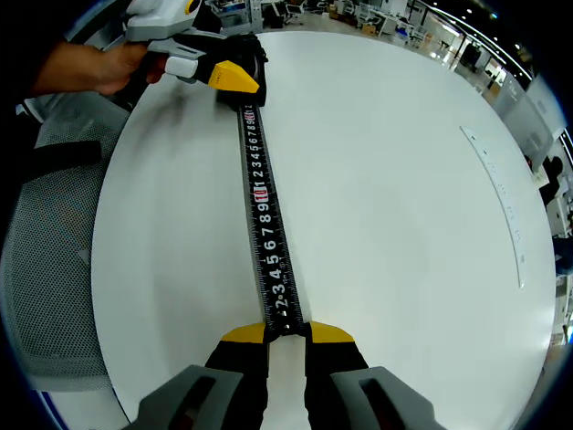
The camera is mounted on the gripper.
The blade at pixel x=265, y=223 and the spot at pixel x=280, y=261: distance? Roughly 2.7 centimeters in a straight line.
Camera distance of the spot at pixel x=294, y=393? Roughly 10.1 centimeters.
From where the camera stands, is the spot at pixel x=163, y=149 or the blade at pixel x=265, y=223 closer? Pretty sure it's the blade at pixel x=265, y=223.
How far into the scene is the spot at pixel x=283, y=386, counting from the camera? 10.3 centimeters.
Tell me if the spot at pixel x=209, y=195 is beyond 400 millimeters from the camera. No.
